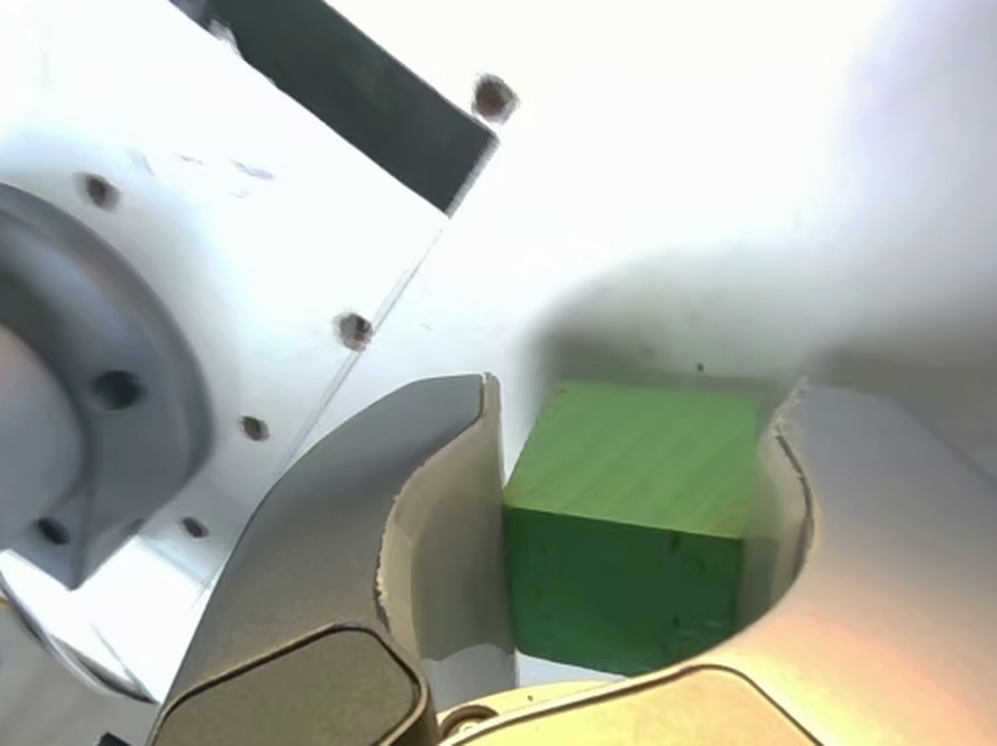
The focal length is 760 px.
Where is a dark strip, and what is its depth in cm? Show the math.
Pixel: (369, 97)
Edges: (313, 113), (370, 39)
Size in pixels = sqrt((370 - 313)**2 + (113 - 39)**2) = 93 px
True size ~ 1.9 cm
Depth = focal length * true size / size in pixels = 760 * 1.9 / 93 = 15.5 cm
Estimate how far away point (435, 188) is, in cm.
15.5
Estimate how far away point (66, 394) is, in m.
0.194
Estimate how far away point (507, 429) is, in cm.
18.6
